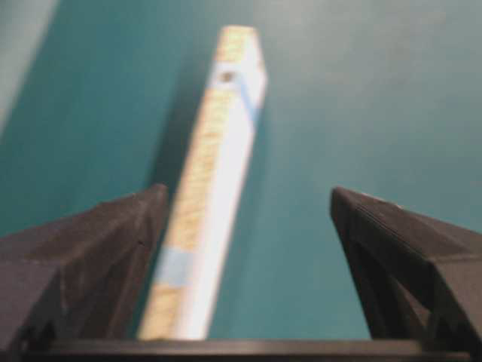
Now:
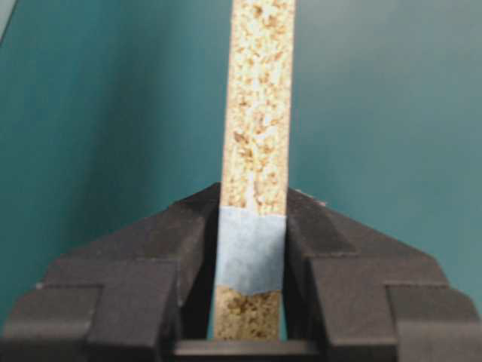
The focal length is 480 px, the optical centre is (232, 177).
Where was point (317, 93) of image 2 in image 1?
[293, 106]
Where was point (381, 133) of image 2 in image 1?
[343, 138]
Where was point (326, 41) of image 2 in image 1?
[302, 66]
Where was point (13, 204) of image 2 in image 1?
[41, 191]
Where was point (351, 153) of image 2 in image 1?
[319, 153]
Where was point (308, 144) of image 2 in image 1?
[285, 146]
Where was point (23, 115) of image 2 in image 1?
[52, 119]
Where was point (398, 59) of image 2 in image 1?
[358, 81]
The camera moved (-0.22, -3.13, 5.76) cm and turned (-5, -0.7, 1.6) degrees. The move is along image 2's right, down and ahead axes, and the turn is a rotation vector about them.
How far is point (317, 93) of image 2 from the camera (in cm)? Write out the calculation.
In image 1: (293, 106)
Lens distortion: small
Without the rotation = (293, 106) rotated by (5, 0.7, -1.6) degrees = (297, 61)
Shift in y = 61 - 93 = -32 px
Pixels from centre = 61 - 177 = -116 px
Depth = (focal length * move down - pixels from centre * move ahead) / shift = (480 * (-3.13) - (-116) * 5.76) / (-32) = (-1502.4 - (-668.16)) / (-32) = -834.24 / (-32) = 26.1 cm
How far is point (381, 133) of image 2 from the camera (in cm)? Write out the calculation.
In image 1: (343, 138)
Lens distortion: small
Without the rotation = (343, 138) rotated by (5, 0.7, -1.6) degrees = (349, 92)
Shift in y = 92 - 133 = -41 px
Pixels from centre = 92 - 177 = -85 px
Depth = (focal length * move down - pixels from centre * move ahead) / shift = (480 * (-3.13) - (-85) * 5.76) / (-41) = (-1502.4 - (-489.6)) / (-41) = -1012.8 / (-41) = 24.7 cm
